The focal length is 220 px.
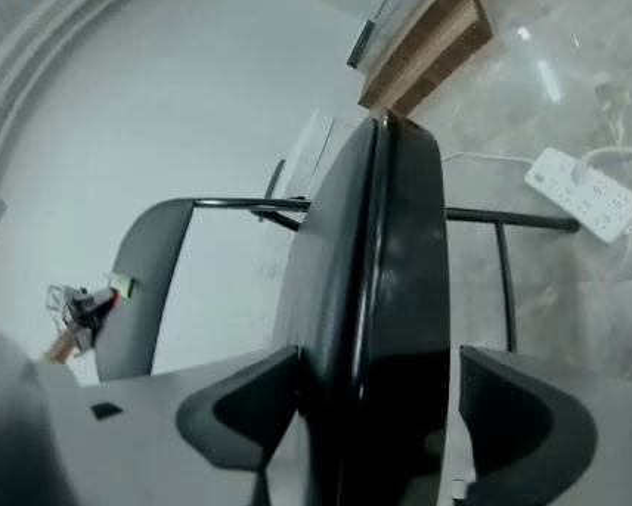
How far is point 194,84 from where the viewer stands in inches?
47.53

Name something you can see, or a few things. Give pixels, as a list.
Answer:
- seat (378,297)

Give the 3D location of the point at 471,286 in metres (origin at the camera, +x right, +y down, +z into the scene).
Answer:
(0.361, 0.086, 0.440)

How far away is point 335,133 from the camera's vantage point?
20.13 inches

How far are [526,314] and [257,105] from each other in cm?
165.5

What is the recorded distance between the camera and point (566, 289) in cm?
22.4

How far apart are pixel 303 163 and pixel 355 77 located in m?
1.561

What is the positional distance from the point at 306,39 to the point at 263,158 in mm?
1220

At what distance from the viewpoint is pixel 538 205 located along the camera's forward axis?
0.984 ft

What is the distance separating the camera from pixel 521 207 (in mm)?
338

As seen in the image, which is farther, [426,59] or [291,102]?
[291,102]

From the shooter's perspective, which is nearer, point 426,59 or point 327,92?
point 426,59

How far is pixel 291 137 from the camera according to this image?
1.318 meters

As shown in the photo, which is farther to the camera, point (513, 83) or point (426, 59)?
point (426, 59)

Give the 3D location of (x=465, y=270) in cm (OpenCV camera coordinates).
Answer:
(36.5, 4.9, 46.8)

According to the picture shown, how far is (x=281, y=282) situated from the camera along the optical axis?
1219 millimetres

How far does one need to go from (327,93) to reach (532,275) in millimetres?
1676

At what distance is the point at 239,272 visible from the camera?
1188 mm
